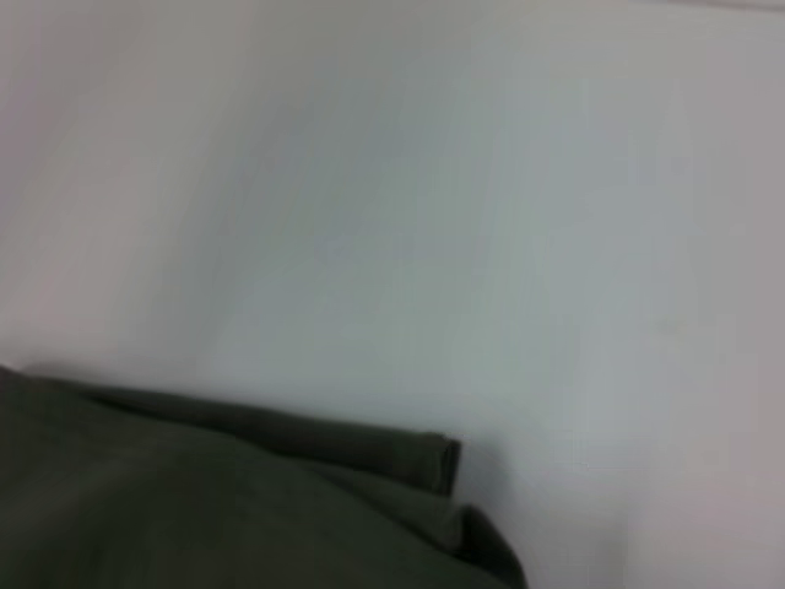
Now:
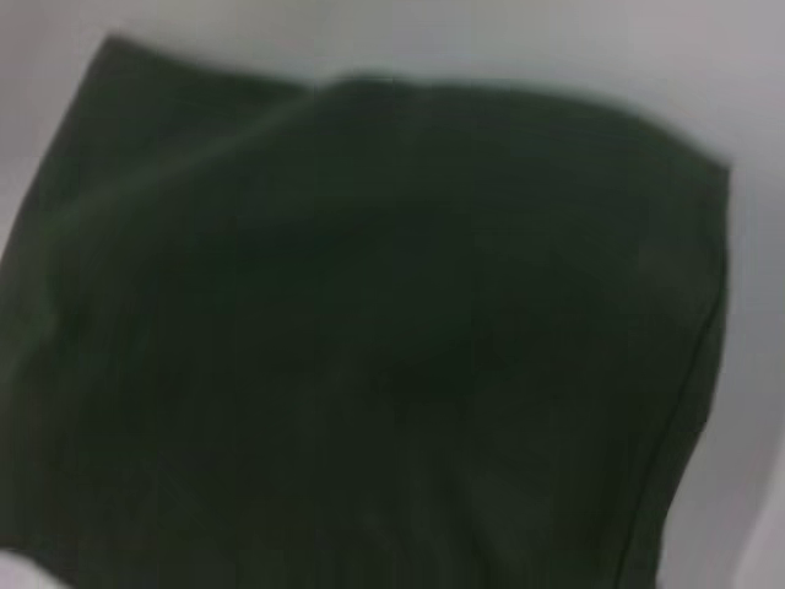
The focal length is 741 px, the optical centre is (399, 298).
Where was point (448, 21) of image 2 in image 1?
[323, 304]
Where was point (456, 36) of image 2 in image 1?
[332, 318]
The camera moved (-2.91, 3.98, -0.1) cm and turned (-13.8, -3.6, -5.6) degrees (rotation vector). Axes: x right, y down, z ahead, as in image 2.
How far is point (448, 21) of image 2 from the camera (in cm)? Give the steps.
Match in image 1: (323, 304)
Lens distortion: small
Without the rotation = (323, 304) rotated by (13.8, 3.6, 5.6) degrees = (377, 118)
Shift in y = 118 - 21 = 97 px
Pixels from centre = 118 - 298 = -180 px
Depth = (focal length × move down - pixels from centre × move ahead) / shift = (741 × 3.98 - (-180) × (-0.1)) / 97 = (2949.18 - 18) / 97 = 2931.18 / 97 = 30.2 cm
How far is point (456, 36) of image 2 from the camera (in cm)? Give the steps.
Match in image 1: (332, 318)
Lens distortion: small
Without the rotation = (332, 318) rotated by (13.8, 3.6, 5.6) degrees = (385, 133)
Shift in y = 133 - 36 = 97 px
Pixels from centre = 133 - 298 = -165 px
Depth = (focal length × move down - pixels from centre × move ahead) / shift = (741 × 3.98 - (-165) × (-0.1)) / 97 = (2949.18 - 16.5) / 97 = 2932.68 / 97 = 30.2 cm
